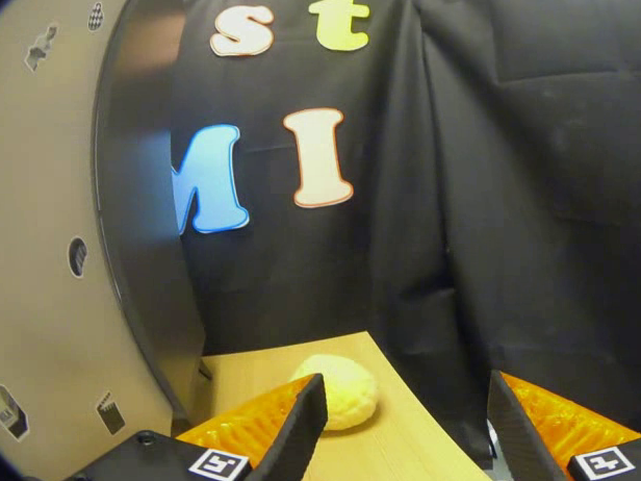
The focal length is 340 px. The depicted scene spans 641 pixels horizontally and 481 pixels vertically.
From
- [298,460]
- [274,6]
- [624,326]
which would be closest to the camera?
[298,460]

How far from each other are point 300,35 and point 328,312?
969 mm

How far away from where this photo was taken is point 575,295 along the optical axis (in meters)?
0.59

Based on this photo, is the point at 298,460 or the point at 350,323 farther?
the point at 350,323

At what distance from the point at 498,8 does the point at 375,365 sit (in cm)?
112.3

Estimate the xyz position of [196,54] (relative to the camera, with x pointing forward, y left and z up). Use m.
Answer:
(0.747, 0.385, 0.566)

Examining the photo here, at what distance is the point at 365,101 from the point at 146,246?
0.78 meters

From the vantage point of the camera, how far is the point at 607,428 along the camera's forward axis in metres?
0.06

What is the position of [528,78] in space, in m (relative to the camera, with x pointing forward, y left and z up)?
(0.595, -0.467, 0.455)

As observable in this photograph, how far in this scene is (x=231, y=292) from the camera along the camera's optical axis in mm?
873

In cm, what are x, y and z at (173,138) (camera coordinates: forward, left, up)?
(76.1, 39.1, 28.4)

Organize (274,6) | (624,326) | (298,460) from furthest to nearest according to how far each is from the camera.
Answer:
(274,6) > (624,326) > (298,460)

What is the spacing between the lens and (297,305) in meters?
0.94

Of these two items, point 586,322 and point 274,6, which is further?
point 274,6

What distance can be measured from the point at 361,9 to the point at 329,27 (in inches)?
6.40

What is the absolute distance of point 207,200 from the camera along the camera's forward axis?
2.686 ft

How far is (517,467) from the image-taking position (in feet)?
0.25

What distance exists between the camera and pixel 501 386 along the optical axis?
113 mm

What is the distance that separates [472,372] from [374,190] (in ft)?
2.31

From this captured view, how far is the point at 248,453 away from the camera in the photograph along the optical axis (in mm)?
86

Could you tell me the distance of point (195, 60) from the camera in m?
0.75

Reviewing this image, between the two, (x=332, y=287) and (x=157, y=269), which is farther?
(x=332, y=287)

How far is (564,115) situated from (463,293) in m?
0.58
